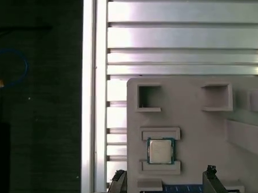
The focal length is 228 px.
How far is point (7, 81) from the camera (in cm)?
119.8
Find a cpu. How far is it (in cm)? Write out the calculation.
Location: (161, 151)
Edge pixels: (147, 151), (174, 151)
Size in the image = 174 - 147 = 27 px
Physical size ≈ 3.8 cm
Distance = focal length × physical size / size in the image = 228 × 3.8 / 27 = 32.1 cm
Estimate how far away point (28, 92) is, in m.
1.194
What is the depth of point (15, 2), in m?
1.220
